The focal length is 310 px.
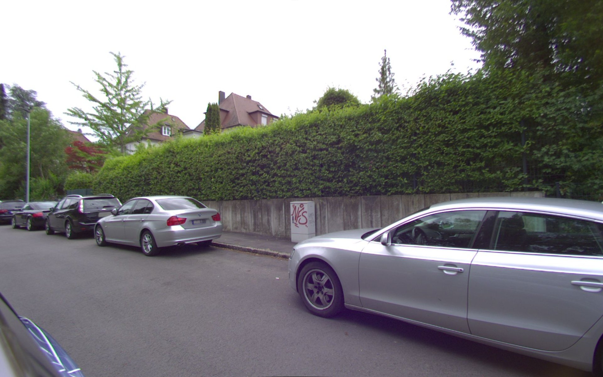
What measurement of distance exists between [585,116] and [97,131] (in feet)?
108

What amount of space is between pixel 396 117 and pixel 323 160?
2081 millimetres

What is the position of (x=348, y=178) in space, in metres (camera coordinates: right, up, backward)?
(1.30, 0.22, -7.84)

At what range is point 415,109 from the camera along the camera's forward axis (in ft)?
23.0

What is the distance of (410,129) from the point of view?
7.92 meters

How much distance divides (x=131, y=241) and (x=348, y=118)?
6.30 metres

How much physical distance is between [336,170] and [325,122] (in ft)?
4.86

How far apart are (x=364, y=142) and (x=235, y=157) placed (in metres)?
4.82

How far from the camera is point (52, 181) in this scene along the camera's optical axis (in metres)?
26.3

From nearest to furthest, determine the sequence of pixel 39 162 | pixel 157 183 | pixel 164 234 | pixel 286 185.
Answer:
1. pixel 164 234
2. pixel 286 185
3. pixel 157 183
4. pixel 39 162

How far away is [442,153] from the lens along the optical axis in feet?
21.0

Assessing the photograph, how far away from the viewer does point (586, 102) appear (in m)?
5.10

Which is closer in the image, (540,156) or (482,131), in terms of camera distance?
(540,156)

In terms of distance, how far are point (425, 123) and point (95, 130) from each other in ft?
99.4

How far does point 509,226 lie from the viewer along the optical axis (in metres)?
3.75

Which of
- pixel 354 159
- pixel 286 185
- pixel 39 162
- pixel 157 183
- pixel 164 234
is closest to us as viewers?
pixel 164 234

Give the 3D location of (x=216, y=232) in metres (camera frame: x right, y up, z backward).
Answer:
(-2.04, -1.10, -7.95)

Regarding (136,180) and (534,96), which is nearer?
(534,96)

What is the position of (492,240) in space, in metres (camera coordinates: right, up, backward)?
(2.39, -0.63, -3.84)

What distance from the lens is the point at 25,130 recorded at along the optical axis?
27093mm

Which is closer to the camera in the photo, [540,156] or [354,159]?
[540,156]

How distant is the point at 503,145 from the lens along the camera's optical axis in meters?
5.78

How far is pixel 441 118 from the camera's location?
298 inches
